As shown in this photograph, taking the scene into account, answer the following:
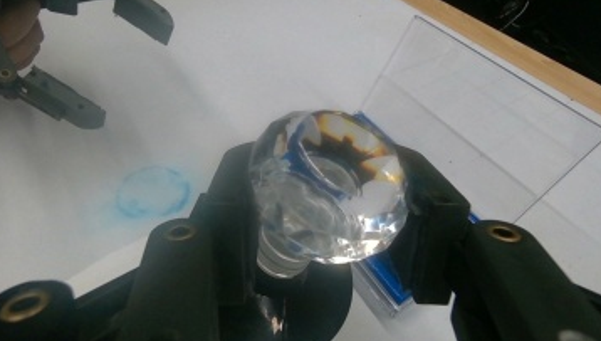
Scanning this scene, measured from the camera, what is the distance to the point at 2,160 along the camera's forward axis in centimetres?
25.1

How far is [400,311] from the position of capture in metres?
0.209

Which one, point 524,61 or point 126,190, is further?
point 524,61

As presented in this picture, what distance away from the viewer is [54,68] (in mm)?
323

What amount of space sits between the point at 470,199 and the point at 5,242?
30.7 centimetres

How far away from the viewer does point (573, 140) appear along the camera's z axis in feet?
0.667

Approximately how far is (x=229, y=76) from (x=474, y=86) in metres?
0.210

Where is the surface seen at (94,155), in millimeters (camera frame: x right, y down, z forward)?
(-151, -11, 262)

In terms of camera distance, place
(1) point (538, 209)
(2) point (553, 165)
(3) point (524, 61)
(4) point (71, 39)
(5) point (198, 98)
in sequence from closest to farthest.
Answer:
(2) point (553, 165), (1) point (538, 209), (5) point (198, 98), (4) point (71, 39), (3) point (524, 61)

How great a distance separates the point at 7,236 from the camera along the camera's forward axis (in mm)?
215

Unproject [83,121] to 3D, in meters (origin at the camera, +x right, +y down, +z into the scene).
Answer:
(-0.117, -0.026, 0.191)

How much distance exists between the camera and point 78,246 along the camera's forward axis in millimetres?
216

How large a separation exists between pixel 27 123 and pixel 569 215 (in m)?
0.414

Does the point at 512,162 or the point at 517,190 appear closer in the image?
the point at 512,162

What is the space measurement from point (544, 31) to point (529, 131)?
1933 mm

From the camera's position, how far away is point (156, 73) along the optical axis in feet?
1.093

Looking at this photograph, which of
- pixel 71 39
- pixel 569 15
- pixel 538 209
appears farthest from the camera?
pixel 569 15

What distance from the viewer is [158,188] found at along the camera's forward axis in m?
0.249

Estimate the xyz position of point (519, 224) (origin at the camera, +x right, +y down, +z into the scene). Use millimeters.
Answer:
(154, 38, 261)

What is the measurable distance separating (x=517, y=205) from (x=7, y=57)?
33.0cm

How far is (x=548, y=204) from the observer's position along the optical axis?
0.276 metres

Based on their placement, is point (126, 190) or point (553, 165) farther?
point (126, 190)

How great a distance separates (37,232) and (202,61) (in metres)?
0.208
